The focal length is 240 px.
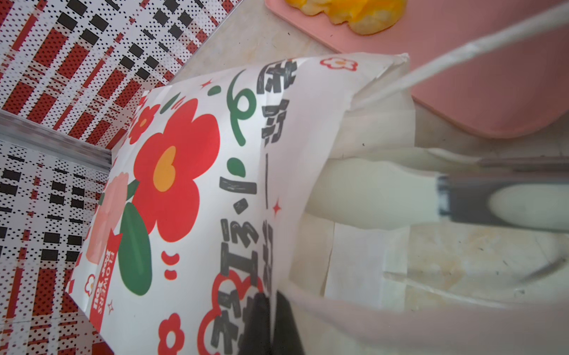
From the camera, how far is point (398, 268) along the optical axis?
0.190 m

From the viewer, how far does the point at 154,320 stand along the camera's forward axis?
0.136m

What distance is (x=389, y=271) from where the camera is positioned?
0.192 metres

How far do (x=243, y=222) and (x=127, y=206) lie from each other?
0.114m

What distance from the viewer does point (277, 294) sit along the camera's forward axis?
84 millimetres

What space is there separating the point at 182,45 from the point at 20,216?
410 mm

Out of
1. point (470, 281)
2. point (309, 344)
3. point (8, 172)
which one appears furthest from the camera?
point (8, 172)

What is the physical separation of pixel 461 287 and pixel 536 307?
36 mm

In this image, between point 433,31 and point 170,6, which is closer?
point 433,31

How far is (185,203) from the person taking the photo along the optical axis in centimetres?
14.4

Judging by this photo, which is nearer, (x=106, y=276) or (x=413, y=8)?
(x=106, y=276)

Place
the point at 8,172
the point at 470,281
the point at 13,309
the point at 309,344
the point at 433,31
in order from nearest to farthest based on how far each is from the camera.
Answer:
the point at 470,281 → the point at 309,344 → the point at 433,31 → the point at 13,309 → the point at 8,172

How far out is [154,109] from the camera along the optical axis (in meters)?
0.205

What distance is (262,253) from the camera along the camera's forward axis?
0.367 feet

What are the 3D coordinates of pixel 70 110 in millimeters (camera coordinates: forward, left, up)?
(459, 444, 131)

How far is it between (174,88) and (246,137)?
114 mm

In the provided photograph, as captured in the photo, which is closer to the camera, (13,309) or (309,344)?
(309,344)

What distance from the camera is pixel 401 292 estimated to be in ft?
0.608

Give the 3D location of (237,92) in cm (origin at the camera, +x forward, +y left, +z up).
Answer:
(14.7, 3.0, 5.0)

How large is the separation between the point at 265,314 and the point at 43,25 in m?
0.554

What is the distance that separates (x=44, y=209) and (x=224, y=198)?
48.7 centimetres

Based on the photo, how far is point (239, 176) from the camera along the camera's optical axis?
0.428 feet

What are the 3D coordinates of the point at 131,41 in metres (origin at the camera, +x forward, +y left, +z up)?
(0.434, 0.296, 0.248)
